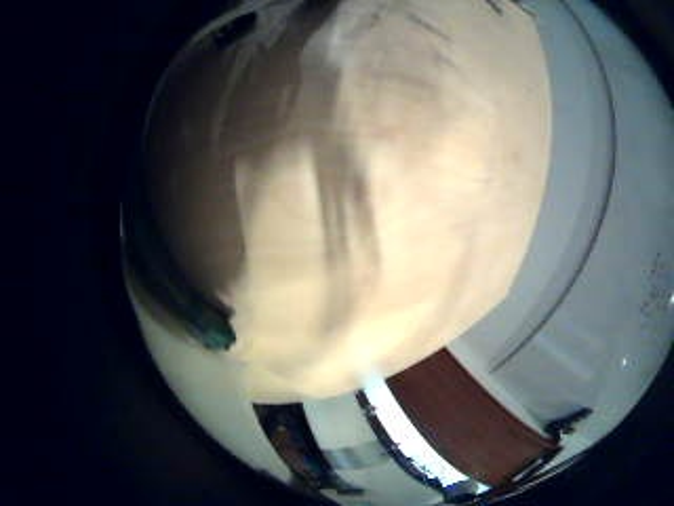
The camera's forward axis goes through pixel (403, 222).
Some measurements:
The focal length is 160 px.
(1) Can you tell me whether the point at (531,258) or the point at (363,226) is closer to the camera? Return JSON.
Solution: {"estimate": "point at (363,226)"}
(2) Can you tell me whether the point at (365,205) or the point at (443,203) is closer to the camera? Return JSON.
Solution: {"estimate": "point at (365,205)"}
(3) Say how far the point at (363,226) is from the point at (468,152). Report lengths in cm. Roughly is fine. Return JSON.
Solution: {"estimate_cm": 7}
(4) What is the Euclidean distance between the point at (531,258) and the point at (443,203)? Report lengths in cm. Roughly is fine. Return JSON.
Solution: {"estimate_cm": 78}
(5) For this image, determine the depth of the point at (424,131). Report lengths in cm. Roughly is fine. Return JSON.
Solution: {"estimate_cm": 6}
